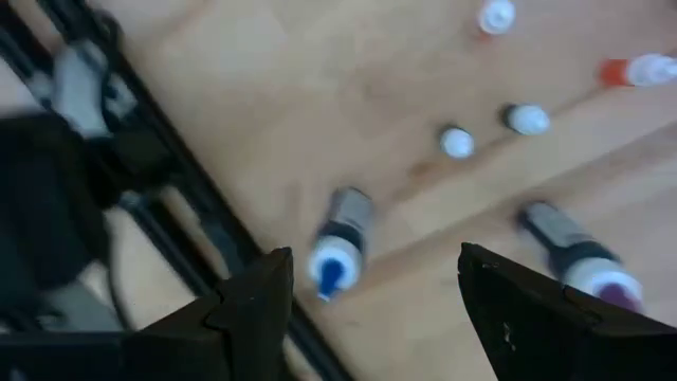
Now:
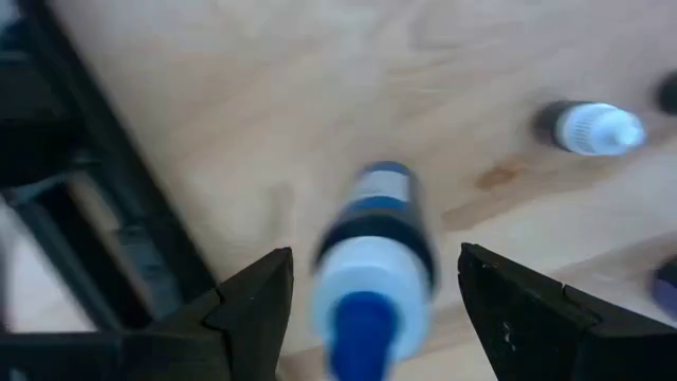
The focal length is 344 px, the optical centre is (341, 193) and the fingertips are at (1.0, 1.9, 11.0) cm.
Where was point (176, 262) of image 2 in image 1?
[235, 236]
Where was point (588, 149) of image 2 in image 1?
[456, 154]
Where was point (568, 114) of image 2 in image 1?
[443, 136]
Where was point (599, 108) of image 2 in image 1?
[459, 133]
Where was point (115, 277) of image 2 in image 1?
[194, 248]
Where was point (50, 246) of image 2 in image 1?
[151, 232]
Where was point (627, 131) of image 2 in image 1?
[469, 146]
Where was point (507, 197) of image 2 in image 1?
[424, 182]
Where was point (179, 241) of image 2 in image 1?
[235, 222]
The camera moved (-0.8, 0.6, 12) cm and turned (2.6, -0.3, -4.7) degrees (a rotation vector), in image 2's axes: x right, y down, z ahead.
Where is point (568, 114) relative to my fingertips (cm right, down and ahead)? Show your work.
Same point in image 1: (443, 136)
Lens distortion: small
With the camera's turn undone = (443, 136) rotated by (-2.6, 0.3, 4.7) degrees = (448, 160)
Disparity in x = 448 - 568 = -120 px
Pixels from centre = 448 - 341 = 107 px
Depth = (focal length * move right - pixels from centre * move ahead) / disparity = (344 * (-0.8) - 107 * 12) / (-120) = (-275.2 - 1284) / (-120) = -1559.2 / (-120) = 13.0 cm
Right of the camera = (x - centre x) * depth / focal length = (568 - 341) * 13.0 / 344 = 8.6 cm
Down from the camera = (y - centre y) * depth / focal length = (114 - 193) * 13.0 / 344 = -3.0 cm
Offset = (right, down, depth) - fingertips = (8.6, -3.0, 13.0) - (1.0, 1.9, 11.0) = (7.6, -4.9, 2.0) cm
Is that point where the fingertips would close? no
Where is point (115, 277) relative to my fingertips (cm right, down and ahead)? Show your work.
Same point in image 1: (194, 248)
Lens distortion: small
With the camera's turn undone = (194, 248) rotated by (-2.6, 0.3, 4.7) degrees = (190, 252)
Disparity in x = 190 - 115 = 75 px
Pixels from centre = 190 - 341 = -151 px
Depth = (focal length * move right - pixels from centre * move ahead) / disparity = (344 * (-0.8) - (-151) * 12) / 75 = (-275.2 - (-1812)) / 75 = 1536.8 / 75 = 20.5 cm
Right of the camera ≈ -13.6 cm
Down from the camera ≈ 5.1 cm
Offset = (right, down, depth) - fingertips = (-13.6, 5.1, 20.5) - (1.0, 1.9, 11.0) = (-14.6, 3.2, 9.5) cm
Is that point where the fingertips would close? no
